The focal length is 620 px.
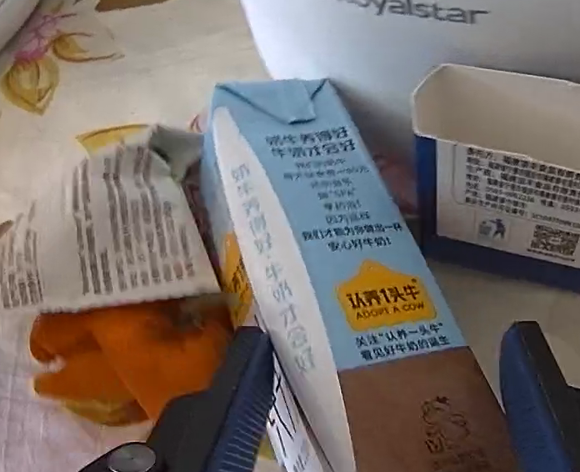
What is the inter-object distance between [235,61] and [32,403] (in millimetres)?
157

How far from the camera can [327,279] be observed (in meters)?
0.12

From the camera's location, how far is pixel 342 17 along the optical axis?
0.15 m

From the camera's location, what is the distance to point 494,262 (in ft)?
0.54

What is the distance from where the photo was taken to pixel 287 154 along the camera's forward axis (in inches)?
5.77

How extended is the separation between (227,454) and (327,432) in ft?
0.10

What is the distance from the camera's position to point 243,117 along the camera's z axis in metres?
0.15

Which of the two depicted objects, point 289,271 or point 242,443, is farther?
point 289,271

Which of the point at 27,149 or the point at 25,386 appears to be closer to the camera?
the point at 25,386

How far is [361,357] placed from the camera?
103 millimetres

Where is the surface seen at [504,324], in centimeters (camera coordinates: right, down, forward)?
(5.8, 2.5, 16.3)

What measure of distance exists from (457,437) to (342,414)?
2.0cm

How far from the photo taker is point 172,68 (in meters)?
0.26

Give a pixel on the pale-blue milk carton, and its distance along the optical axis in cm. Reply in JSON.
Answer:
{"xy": [341, 322], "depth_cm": 11.2}

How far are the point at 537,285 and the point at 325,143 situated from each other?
74 mm

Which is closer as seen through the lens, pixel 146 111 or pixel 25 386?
pixel 25 386

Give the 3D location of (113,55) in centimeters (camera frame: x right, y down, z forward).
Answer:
(-8.6, -8.4, 28.0)

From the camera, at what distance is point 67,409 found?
0.600 feet
